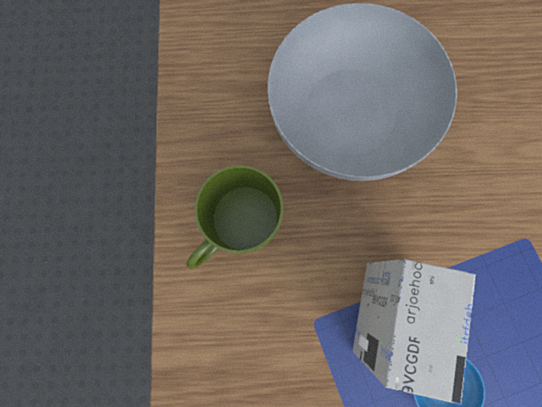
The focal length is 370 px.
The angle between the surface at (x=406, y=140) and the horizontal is 37 degrees.
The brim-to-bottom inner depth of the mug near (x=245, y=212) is 8 cm.
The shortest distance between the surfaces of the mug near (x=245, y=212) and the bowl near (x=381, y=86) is 5 cm.
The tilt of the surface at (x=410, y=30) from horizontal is 83 degrees.
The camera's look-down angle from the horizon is 79 degrees.
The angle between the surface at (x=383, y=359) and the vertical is 0 degrees.
